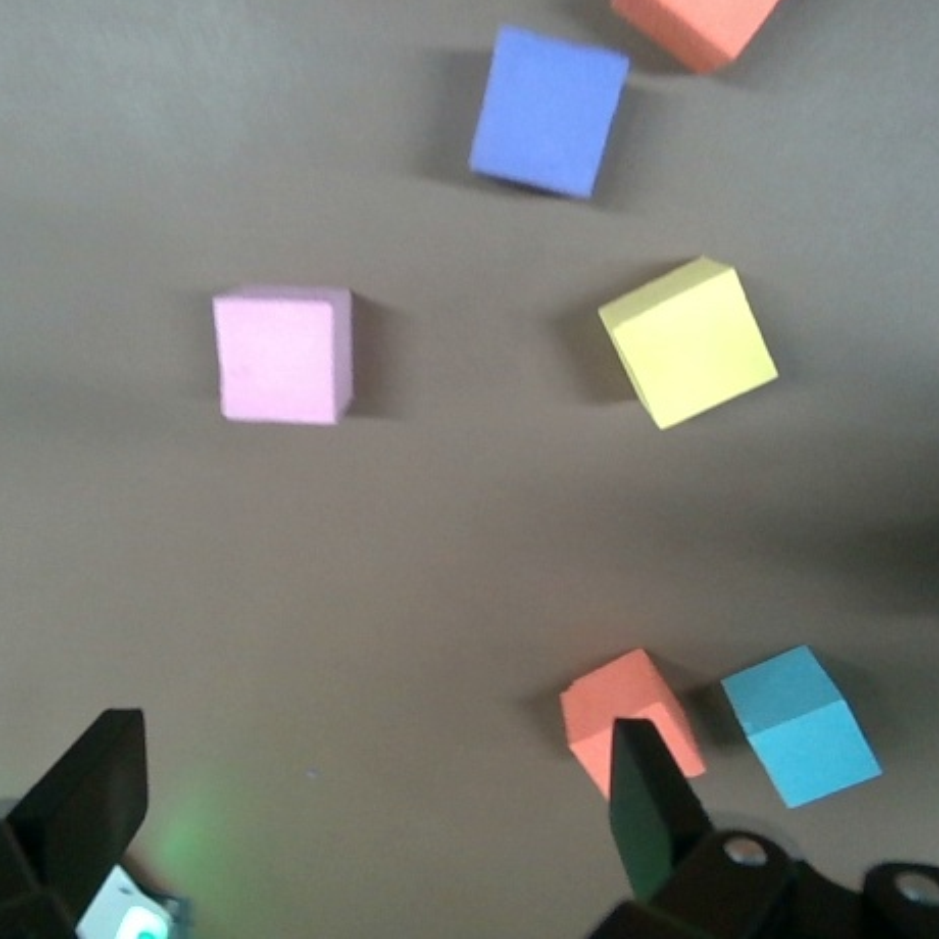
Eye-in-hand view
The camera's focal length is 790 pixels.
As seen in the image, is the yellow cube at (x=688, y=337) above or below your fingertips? above
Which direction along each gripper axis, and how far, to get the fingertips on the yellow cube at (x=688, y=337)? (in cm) right by 13.8cm, then up by 10.1cm, then forward by 23.6cm
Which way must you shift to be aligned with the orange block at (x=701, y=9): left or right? right
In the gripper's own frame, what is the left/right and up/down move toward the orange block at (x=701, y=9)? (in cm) right by 12.9cm, then up by 24.2cm
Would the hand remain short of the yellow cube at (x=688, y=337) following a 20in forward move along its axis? no
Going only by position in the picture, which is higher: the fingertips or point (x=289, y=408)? point (x=289, y=408)
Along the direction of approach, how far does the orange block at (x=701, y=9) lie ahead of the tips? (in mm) roughly 201mm
